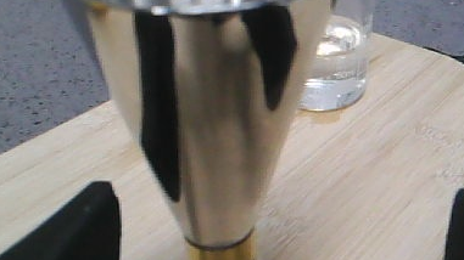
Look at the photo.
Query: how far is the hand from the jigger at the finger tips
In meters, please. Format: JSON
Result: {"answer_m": 0.054}
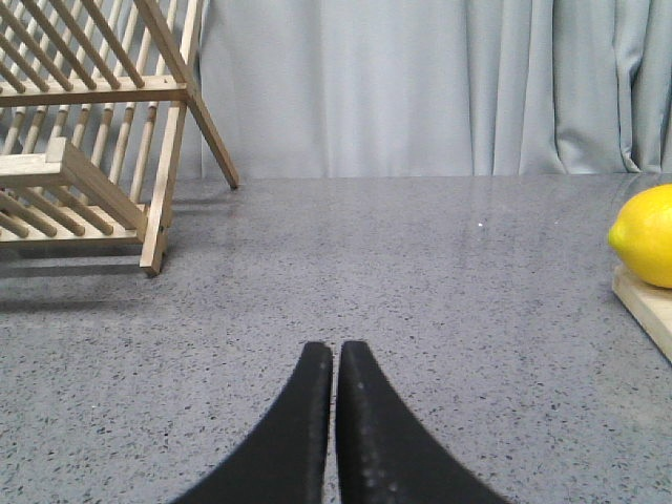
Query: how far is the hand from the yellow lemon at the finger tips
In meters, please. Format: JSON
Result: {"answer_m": 0.255}
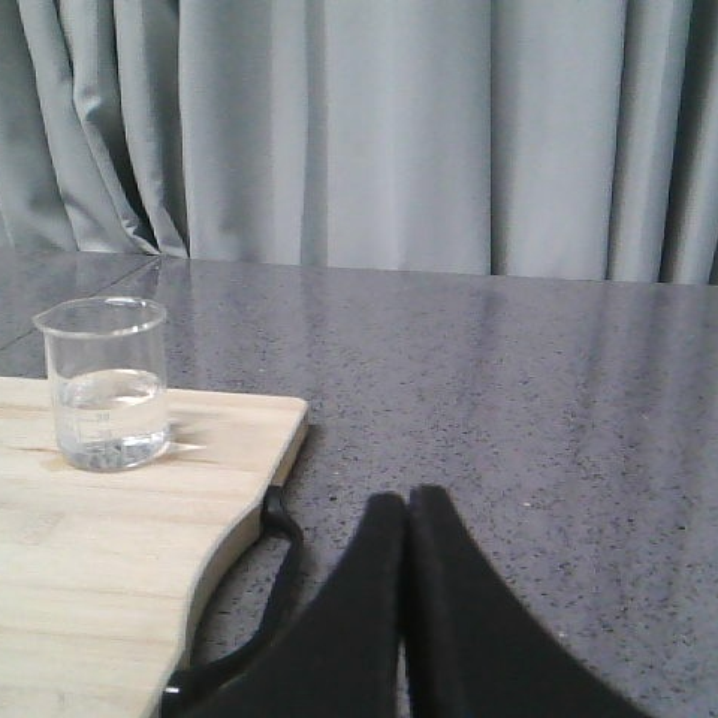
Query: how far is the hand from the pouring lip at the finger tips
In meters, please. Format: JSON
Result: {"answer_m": 0.237}
